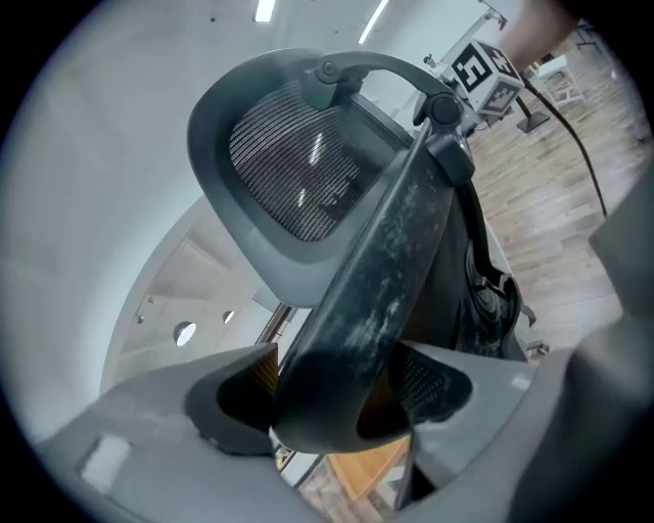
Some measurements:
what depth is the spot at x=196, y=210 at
108.5 centimetres.
